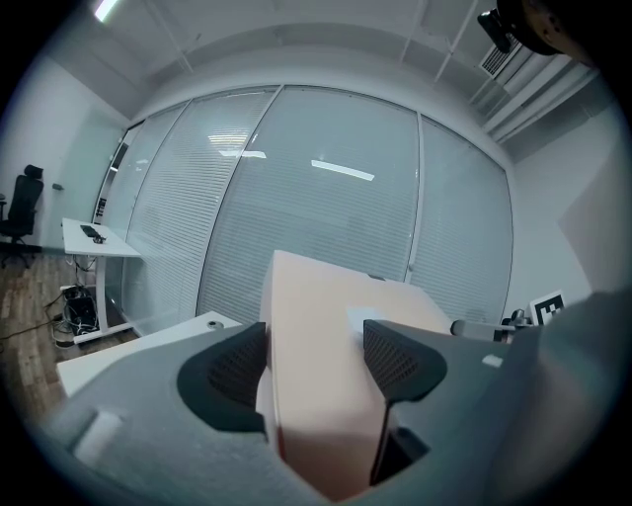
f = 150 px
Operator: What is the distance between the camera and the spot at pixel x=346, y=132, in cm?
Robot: 78 cm
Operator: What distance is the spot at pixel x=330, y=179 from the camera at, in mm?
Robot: 759 mm
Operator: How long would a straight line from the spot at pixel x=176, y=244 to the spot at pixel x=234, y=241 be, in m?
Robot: 0.47 m
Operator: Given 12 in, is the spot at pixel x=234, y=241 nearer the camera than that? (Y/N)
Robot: N
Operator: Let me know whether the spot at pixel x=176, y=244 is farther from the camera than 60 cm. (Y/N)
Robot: Y
